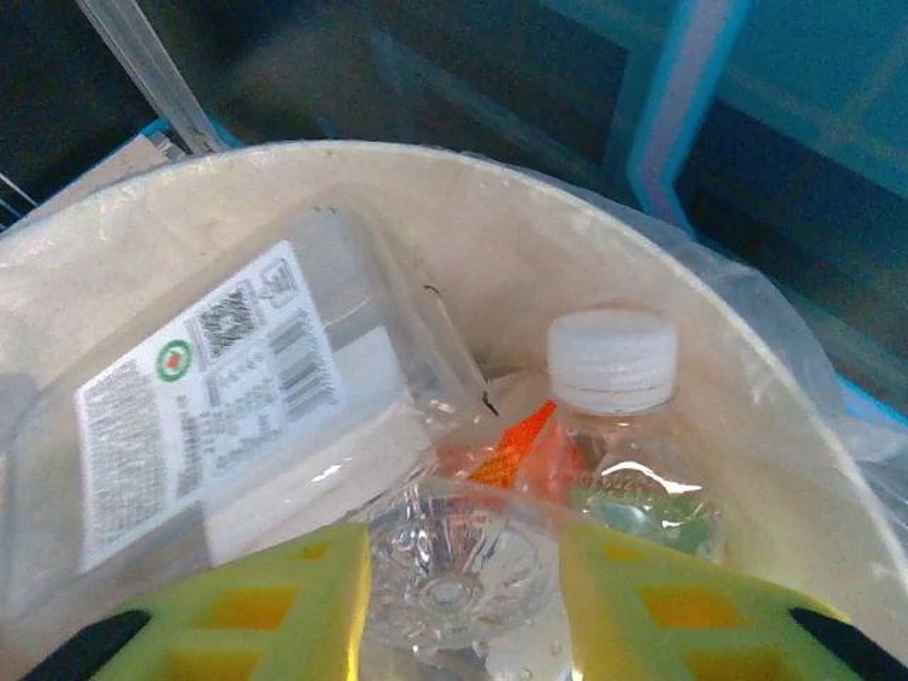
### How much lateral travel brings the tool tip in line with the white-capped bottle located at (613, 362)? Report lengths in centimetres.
Right by 4 centimetres.

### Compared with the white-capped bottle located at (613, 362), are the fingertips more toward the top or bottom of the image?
Bottom.

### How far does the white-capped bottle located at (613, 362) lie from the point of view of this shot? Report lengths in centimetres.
Approximately 15 centimetres.

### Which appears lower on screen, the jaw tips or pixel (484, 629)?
Pixel (484, 629).

